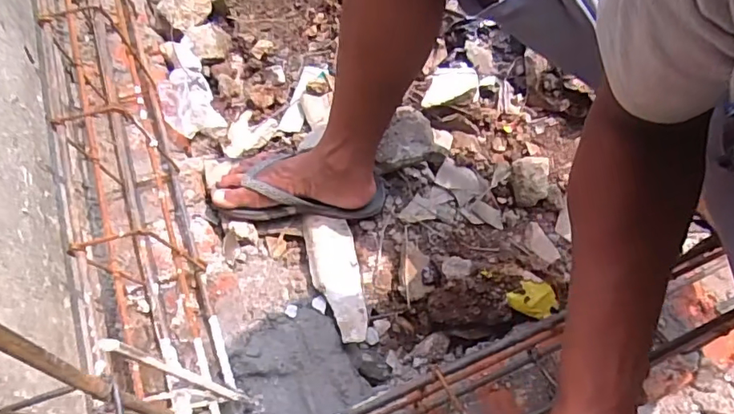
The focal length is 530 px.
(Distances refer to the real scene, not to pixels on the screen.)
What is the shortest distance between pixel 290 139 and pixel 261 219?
0.163m

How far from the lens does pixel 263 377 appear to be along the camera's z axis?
69.7cm

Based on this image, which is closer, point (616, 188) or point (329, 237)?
point (616, 188)

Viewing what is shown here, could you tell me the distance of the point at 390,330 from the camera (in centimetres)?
80.0

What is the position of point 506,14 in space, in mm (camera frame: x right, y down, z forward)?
(140, -193, 528)

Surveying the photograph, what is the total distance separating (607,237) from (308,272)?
0.505 metres

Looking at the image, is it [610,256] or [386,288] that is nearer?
[610,256]

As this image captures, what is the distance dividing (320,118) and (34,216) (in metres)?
0.440

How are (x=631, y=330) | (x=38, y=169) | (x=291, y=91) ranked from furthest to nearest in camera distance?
(x=291, y=91), (x=38, y=169), (x=631, y=330)

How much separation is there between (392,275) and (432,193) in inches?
6.10

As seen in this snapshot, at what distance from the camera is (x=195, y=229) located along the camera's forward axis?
0.782 m

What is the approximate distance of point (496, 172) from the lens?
887 millimetres

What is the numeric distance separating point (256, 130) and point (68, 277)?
367mm

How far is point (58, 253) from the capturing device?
64.6 centimetres

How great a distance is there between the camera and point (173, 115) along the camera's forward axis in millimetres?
866

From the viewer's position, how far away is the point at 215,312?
0.722 meters

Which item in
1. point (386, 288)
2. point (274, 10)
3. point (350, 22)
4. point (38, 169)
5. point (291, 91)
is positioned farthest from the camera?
point (274, 10)

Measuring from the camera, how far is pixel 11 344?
247 mm

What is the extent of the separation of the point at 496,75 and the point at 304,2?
382 millimetres

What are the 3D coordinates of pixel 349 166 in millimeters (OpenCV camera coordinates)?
(-24, -57, 750)

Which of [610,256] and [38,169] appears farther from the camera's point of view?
[38,169]

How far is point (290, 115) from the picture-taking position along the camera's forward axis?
2.947ft

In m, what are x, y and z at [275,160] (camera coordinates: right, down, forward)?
(-0.142, -0.073, 0.820)
